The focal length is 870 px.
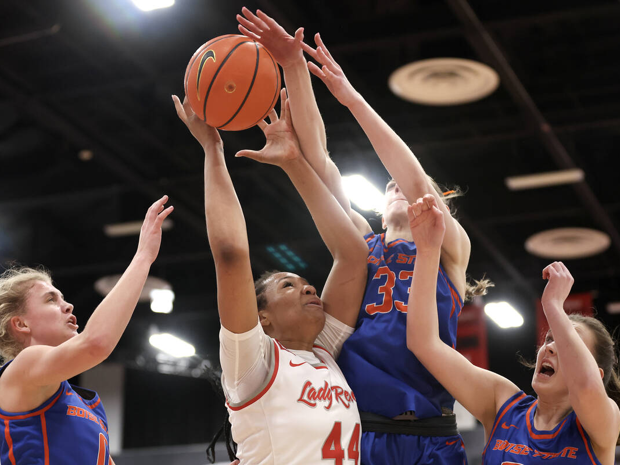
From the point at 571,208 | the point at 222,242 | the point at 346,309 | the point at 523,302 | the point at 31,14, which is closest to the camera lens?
the point at 222,242

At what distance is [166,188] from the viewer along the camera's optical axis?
10114 millimetres

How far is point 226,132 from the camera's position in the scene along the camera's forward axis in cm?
868

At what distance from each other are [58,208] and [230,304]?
28.2ft

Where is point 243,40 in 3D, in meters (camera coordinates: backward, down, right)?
(-3.33, -0.73, -0.26)

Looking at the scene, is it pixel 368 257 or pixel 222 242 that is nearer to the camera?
pixel 222 242

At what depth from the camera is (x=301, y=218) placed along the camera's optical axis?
11190 mm

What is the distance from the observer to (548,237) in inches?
404

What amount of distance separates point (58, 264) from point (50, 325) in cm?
862

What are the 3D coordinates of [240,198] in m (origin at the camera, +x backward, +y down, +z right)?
(-10.48, -0.41, -0.83)

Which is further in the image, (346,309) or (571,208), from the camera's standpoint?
(571,208)

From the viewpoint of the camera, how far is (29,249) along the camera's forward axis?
11434 millimetres

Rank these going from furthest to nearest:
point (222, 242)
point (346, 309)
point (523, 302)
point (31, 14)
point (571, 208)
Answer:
1. point (523, 302)
2. point (571, 208)
3. point (31, 14)
4. point (346, 309)
5. point (222, 242)

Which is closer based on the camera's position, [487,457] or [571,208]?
[487,457]

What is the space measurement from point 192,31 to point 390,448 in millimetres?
4914

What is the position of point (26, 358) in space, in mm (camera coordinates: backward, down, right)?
(-3045, 441, -988)

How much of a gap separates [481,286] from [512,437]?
838 millimetres

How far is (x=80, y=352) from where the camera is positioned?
2.95m

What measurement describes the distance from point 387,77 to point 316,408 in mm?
5265

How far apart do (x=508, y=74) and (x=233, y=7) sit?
2501 mm

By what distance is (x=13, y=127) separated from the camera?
8762 mm

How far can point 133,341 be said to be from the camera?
14285 millimetres

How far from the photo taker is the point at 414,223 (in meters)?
3.11
